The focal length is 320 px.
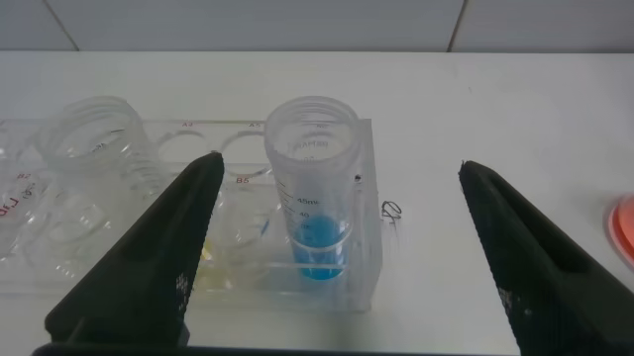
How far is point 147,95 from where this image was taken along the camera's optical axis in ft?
1.00

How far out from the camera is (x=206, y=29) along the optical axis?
0.32 m

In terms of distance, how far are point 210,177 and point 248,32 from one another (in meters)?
0.27

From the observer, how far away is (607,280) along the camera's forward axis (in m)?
0.07

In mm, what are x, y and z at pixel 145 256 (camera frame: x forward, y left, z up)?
(76, 40, -18)

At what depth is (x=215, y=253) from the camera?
0.20m

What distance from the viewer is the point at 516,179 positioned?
0.769ft

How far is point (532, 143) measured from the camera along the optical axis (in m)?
0.26

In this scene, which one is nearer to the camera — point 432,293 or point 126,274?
point 126,274

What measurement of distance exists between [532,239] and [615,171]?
23.0cm

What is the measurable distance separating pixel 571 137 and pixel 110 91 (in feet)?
1.36

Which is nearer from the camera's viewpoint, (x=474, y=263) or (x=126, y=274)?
(x=126, y=274)

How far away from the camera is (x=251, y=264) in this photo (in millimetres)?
197

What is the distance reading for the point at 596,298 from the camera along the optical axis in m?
0.07

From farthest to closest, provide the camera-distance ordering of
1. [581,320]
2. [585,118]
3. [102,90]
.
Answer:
[102,90]
[585,118]
[581,320]

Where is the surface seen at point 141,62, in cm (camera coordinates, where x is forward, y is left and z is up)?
(33.6, 18.3, 12.5)

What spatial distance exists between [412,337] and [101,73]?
0.37 metres
